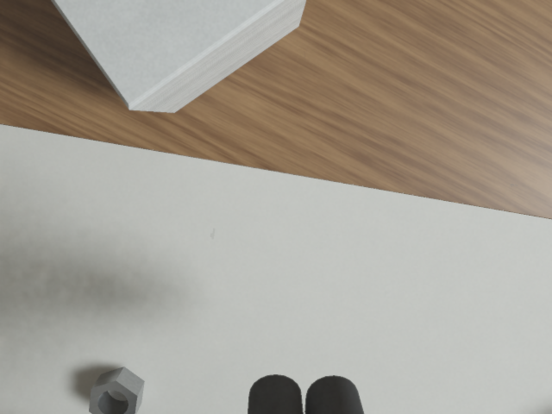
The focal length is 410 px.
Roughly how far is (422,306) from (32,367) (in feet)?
0.468

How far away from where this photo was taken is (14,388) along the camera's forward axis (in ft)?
0.494

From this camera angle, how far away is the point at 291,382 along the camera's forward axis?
97 millimetres

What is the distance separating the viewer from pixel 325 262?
0.464 ft

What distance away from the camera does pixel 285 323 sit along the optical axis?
146mm

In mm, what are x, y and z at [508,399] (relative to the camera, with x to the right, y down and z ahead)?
(87, 72, 154)

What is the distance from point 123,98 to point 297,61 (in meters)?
0.061

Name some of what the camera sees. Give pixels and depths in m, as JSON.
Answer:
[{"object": "nut", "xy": [119, 383], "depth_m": 0.141}]

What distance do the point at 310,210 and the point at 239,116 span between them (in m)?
0.039

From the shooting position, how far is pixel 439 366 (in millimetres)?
150

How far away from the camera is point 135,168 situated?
0.134 meters

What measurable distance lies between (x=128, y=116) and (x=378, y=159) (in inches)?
3.27

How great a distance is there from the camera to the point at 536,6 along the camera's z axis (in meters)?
0.127

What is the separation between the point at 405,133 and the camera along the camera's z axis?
0.135m

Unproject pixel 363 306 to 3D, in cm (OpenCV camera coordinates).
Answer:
(3.1, 3.5, 14.5)
